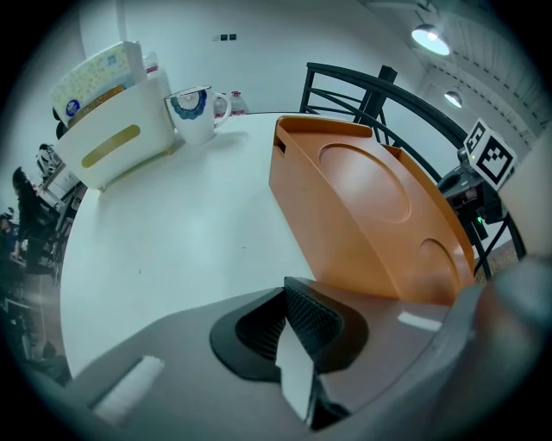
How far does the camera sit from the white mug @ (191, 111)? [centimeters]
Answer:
roughly 13.4 cm
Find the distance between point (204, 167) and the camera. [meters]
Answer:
roughly 0.167 m
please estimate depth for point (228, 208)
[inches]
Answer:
roughly 5.5 in
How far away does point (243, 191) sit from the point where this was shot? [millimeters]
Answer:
roughly 153 mm
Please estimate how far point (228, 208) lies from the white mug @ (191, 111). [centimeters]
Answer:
roughly 16.2 cm
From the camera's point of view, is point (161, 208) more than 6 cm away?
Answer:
yes
